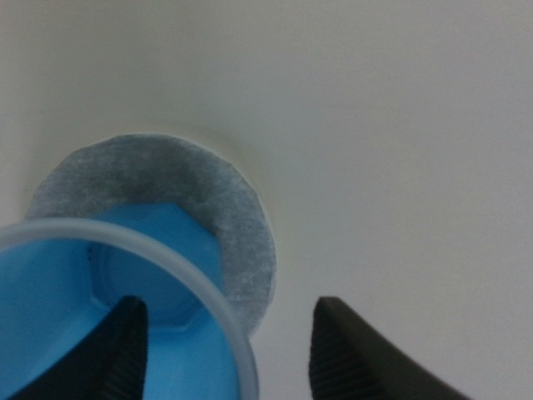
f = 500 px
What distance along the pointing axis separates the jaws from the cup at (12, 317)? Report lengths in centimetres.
3.5 centimetres ahead.
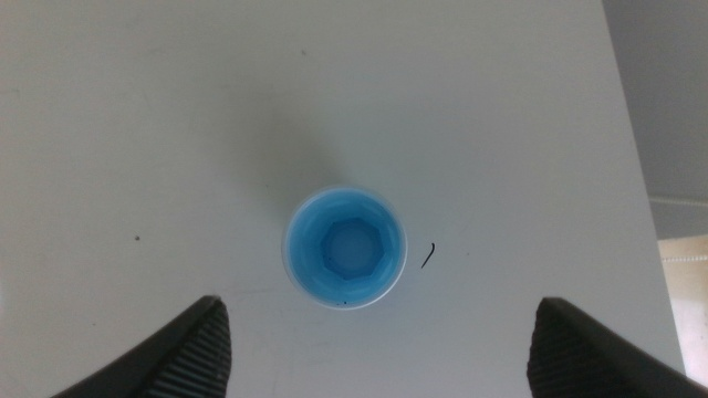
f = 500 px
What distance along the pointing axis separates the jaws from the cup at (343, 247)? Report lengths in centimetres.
23.4 centimetres ahead.
